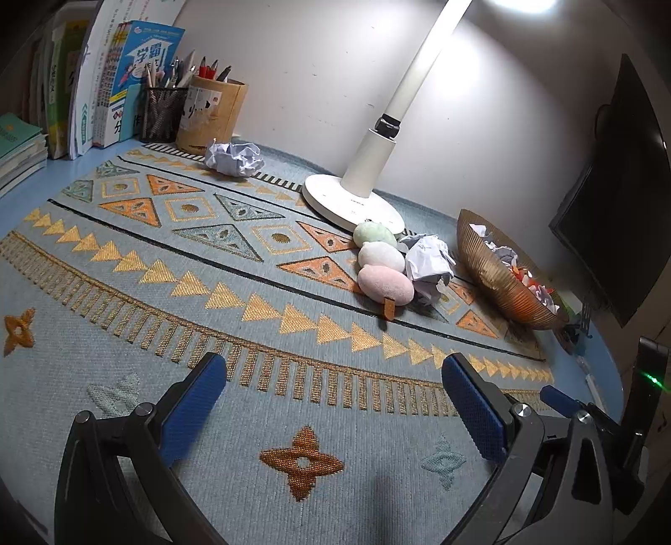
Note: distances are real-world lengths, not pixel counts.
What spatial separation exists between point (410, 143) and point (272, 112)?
0.790 ft

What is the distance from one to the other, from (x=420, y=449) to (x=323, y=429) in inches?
2.72

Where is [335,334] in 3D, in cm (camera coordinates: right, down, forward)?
(0.2, 3.9, 18.4)

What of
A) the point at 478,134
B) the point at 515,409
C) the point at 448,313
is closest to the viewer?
the point at 515,409

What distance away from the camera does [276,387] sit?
136mm

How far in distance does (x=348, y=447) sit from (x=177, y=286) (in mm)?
151

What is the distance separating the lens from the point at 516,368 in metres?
0.248

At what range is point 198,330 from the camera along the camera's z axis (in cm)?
14.0

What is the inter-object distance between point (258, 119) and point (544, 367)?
2.018 ft

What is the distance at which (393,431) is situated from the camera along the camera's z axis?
141 mm

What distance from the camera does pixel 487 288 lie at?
1.006ft

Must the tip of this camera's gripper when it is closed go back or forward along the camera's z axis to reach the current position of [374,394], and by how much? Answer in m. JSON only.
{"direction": "forward", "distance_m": 0.027}

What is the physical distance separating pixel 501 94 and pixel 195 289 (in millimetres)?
543

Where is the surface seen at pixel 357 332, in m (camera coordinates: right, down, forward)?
(0.019, 0.040, 0.194)

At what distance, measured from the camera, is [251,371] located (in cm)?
13.7

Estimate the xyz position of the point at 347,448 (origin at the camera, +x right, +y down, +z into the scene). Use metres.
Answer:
(0.008, 0.095, 0.123)

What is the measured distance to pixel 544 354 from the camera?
0.310 metres

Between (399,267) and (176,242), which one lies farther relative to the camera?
(399,267)

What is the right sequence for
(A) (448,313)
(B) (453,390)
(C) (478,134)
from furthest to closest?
(C) (478,134) > (A) (448,313) > (B) (453,390)

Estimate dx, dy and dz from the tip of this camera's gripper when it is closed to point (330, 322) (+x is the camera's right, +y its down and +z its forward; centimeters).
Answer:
(-0.2, -0.3, 6.0)

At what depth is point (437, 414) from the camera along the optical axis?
0.532 feet

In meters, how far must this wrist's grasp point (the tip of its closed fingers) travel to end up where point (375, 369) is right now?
0.061

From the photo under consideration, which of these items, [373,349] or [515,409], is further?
[373,349]

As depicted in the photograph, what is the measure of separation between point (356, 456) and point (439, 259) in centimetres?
18.4

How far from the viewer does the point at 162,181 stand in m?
0.234

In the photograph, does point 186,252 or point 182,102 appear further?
point 182,102

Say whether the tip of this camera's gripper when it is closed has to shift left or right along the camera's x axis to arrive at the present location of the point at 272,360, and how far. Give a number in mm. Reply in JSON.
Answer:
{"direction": "left", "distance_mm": 36}
